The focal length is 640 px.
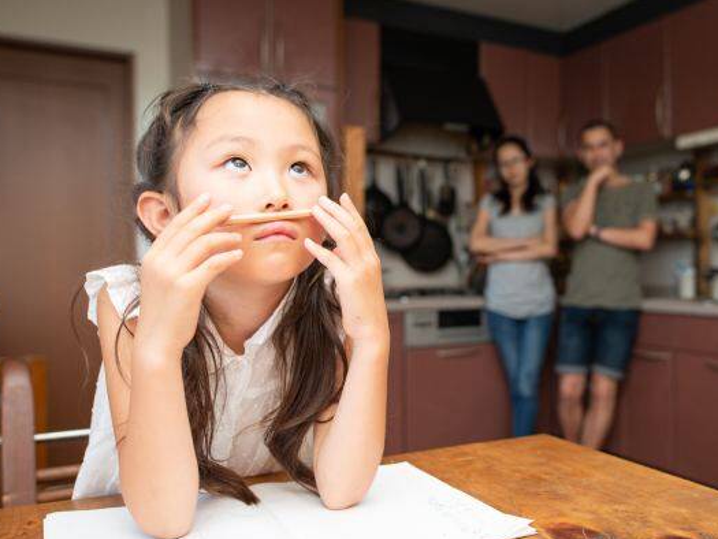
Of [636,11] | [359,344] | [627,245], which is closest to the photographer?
[359,344]

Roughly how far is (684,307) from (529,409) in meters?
0.87

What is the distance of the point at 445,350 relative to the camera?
3.26 meters

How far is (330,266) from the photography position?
668 mm

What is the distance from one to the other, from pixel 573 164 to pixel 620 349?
1.61 m

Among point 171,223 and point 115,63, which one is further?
point 115,63

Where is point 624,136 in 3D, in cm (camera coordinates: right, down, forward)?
(152, -77, 364)

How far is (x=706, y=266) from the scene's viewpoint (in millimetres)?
3435

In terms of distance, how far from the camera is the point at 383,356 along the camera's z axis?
717 mm

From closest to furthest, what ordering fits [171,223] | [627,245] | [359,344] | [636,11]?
1. [171,223]
2. [359,344]
3. [627,245]
4. [636,11]

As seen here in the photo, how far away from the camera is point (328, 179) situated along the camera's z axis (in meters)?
0.85

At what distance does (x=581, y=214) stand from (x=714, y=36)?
3.83ft

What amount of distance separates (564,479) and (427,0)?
3542 mm

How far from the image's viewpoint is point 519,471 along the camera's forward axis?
0.79 meters

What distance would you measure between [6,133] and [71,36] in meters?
0.55

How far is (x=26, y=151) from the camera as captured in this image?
3.11m

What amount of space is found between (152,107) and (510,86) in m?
3.38

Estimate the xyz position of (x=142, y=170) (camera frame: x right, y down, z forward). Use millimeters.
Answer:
(-272, -125, 824)

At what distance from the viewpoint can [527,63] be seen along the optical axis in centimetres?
399

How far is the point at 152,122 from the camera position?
2.73 feet

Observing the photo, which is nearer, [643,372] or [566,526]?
[566,526]

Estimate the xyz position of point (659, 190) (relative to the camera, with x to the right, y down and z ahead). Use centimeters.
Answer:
(174, -45, 365)

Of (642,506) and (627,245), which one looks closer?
(642,506)
